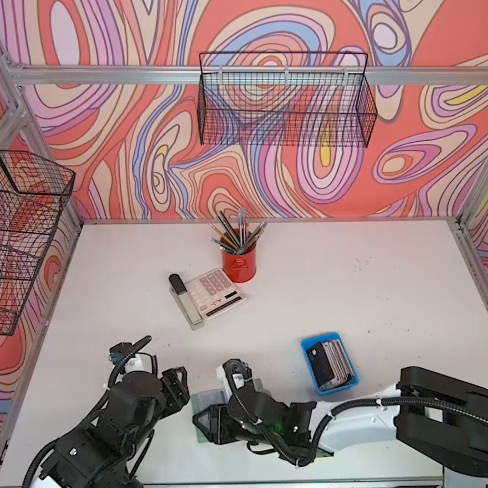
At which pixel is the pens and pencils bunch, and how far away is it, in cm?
(241, 242), 106.3 cm
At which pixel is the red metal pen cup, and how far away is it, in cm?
(241, 268), 104.6 cm
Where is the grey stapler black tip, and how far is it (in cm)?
(177, 287), 102.1 cm
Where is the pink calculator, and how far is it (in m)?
(212, 294), 1.037 m
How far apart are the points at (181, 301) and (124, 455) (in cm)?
48.5
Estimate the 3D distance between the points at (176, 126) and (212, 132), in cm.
9.5
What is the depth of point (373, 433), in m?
0.53
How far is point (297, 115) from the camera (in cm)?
104.3
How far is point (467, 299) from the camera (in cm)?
108.0
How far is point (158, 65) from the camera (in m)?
0.93
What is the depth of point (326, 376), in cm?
88.7
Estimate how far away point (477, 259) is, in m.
1.21
